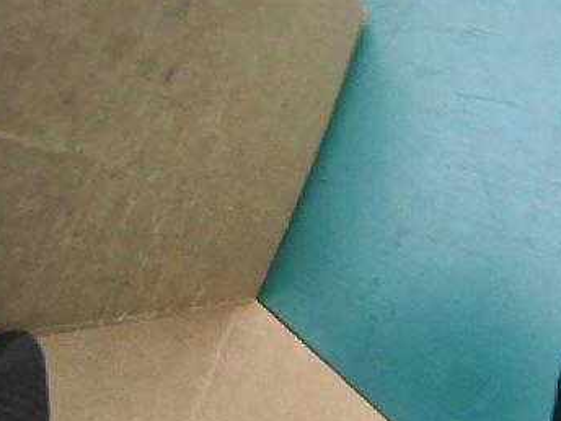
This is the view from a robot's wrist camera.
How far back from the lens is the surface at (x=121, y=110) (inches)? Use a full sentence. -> Seen from the camera, the surface at (x=121, y=110) lies at a depth of 5.2 in.
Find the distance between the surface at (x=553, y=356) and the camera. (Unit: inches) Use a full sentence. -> The distance from the camera to the surface at (x=553, y=356) is 9.6 in.
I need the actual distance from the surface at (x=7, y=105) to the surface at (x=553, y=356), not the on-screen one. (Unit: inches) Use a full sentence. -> From the surface at (x=7, y=105) to the surface at (x=553, y=356) it is 7.5 in.
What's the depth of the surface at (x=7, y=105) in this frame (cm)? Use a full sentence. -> Along the camera's viewing axis, the surface at (x=7, y=105) is 10.5 cm out.
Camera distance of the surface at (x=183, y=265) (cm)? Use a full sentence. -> The camera sees the surface at (x=183, y=265) at a depth of 18.7 cm.
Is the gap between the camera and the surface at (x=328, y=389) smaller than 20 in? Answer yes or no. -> Yes
